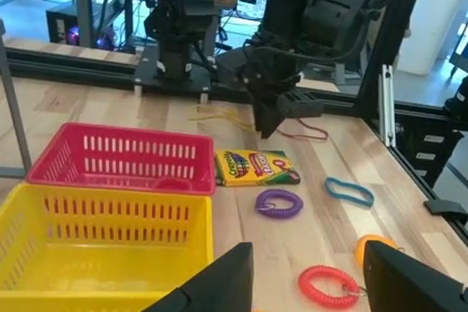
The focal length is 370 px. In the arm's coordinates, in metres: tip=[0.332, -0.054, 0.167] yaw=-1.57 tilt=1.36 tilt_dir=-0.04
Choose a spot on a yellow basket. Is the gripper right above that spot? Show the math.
Yellow basket: pixel (71, 239)
Going straight down, the gripper lands: below the picture
Offset right in the picture ≈ -0.167 m
Offset up in the picture ≈ 0.163 m
Picture right, in the arm's axes = (cos(yaw), sin(yaw)) = (cos(-1.57), sin(-1.57)) = (0.001, -1.000)
Picture up, in the arm's axes = (-sin(yaw), cos(yaw)) = (1.000, 0.001)
Move = offset right × picture right + offset up × picture up = -0.167 × (0.001, -1.000) + 0.163 × (1.000, 0.001) = (0.163, 0.167) m
New position = tip + move = (0.332, -0.054) + (0.163, 0.167) = (0.495, 0.113) m
Length of the move = √(0.163² + 0.167²) = 0.233 m
Lined up (within 0.02 m)? 0.233 ≥ 0.02, so no
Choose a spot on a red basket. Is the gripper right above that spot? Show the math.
Red basket: pixel (96, 156)
Going straight down, the gripper lands: below the picture
Offset right in the picture ≈ -0.190 m
Offset up in the picture ≈ 0.271 m
Picture right, in the arm's axes = (cos(yaw), sin(yaw)) = (cos(-1.57), sin(-1.57)) = (0.001, -1.000)
Picture up, in the arm's axes = (-sin(yaw), cos(yaw)) = (1.000, 0.001)
Move = offset right × picture right + offset up × picture up = -0.190 × (0.001, -1.000) + 0.271 × (1.000, 0.001) = (0.271, 0.190) m
New position = tip + move = (0.332, -0.054) + (0.271, 0.190) = (0.603, 0.136) m
Length of the move = √(0.271² + 0.190²) = 0.331 m
Lined up (within 0.02 m)? 0.331 ≥ 0.02, so no
